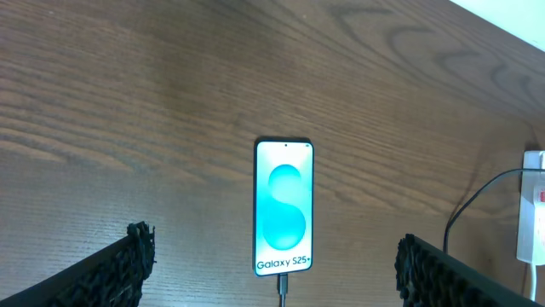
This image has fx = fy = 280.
**Relative to where the phone is in the frame, is the white adapter up or down?**
Down

**Is the white adapter sitting left or right of the phone in the photo?**
Right

**To get the white adapter over to the phone, would it have to move closer to the camera or farther from the camera?**
Closer

